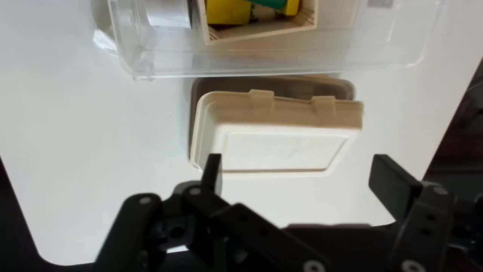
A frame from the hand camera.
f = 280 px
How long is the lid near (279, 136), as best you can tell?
20.9 cm
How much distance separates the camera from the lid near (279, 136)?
34.1 cm
